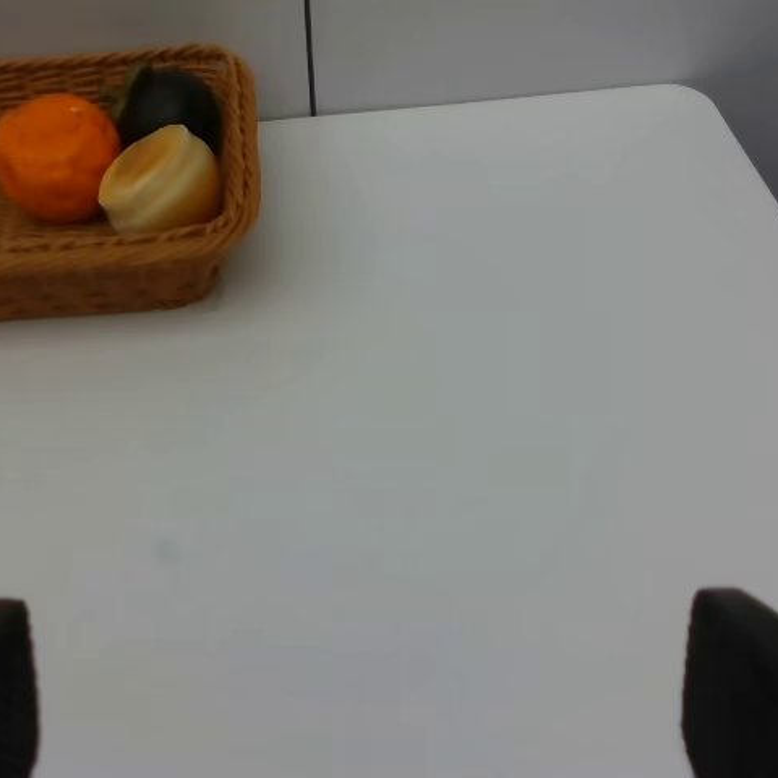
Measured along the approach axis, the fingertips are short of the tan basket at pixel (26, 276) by 371 millimeters.
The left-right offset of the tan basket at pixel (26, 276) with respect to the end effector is 153 millimeters to the left.
